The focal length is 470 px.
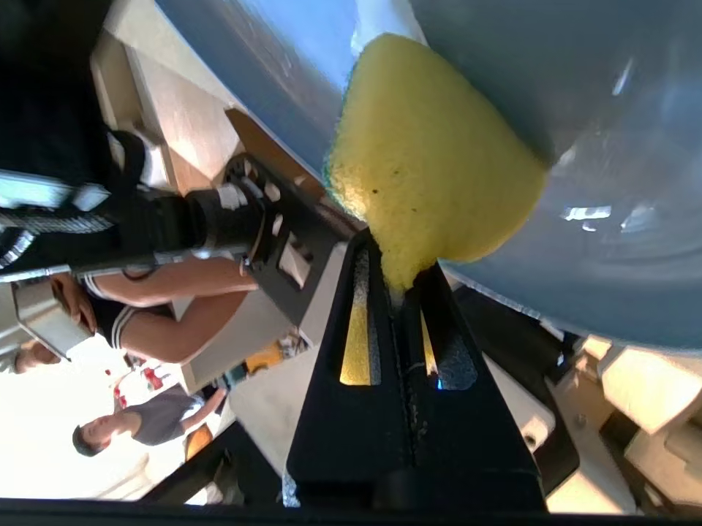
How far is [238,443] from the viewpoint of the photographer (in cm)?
28.9

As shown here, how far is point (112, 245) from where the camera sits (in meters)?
0.453

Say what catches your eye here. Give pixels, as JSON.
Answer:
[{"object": "yellow sponge", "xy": [423, 169]}, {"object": "plate", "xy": [664, 182]}]

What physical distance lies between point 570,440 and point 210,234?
1.389 ft

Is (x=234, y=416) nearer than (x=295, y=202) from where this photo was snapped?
Yes

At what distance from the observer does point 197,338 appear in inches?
55.95

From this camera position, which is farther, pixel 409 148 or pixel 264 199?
pixel 264 199

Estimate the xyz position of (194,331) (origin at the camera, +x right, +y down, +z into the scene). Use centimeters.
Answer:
(-47.5, 20.6, 141.5)

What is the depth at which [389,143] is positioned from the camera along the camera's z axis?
0.114 metres

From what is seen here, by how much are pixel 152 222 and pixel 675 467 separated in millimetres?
1279

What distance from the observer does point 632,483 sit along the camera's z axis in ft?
1.258

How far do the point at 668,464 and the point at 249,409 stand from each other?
1.236 m

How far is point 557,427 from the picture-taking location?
1.384ft

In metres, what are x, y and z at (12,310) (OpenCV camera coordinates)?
(-0.944, 0.131, 1.281)

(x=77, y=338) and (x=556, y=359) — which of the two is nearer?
(x=556, y=359)

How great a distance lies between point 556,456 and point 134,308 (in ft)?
4.105

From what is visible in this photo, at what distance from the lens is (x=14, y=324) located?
129.6 centimetres

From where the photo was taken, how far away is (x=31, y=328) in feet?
3.979
